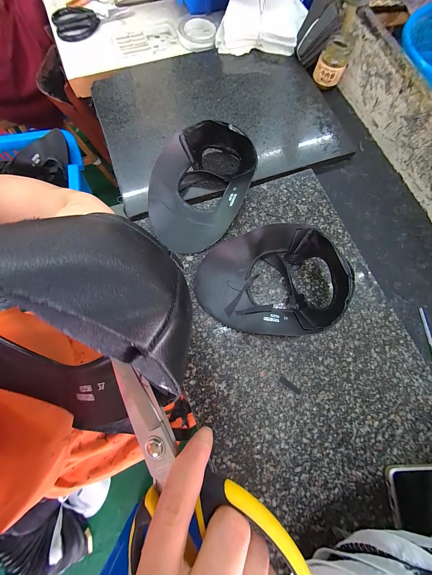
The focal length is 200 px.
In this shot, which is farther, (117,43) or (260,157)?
(117,43)

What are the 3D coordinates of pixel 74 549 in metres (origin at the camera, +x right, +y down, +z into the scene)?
(-0.635, 1.180, 0.897)

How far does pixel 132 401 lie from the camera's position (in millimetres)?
134

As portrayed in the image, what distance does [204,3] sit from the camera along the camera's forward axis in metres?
0.508

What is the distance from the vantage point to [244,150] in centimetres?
34.3

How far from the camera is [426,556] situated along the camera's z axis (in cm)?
15.4

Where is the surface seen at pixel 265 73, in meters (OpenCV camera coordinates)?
(0.115, -0.498, 0.464)

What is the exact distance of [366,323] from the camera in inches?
12.48

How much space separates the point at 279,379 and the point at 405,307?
0.263 m

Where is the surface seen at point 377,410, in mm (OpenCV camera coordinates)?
(233, 177, 287)

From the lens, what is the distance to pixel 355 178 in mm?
409

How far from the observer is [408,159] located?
396 mm

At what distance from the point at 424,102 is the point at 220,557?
63.2cm

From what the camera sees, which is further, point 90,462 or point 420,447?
point 90,462

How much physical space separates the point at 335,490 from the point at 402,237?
0.429 m

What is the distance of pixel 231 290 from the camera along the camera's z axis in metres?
0.311

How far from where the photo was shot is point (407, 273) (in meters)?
0.360

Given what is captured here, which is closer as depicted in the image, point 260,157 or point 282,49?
point 260,157

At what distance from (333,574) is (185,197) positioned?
492 mm

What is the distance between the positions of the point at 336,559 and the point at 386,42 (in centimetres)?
75.8

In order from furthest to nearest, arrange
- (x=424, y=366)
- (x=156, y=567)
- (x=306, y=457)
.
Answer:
(x=424, y=366)
(x=306, y=457)
(x=156, y=567)

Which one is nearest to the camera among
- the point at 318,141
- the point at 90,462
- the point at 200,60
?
the point at 90,462

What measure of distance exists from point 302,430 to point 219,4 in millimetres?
958
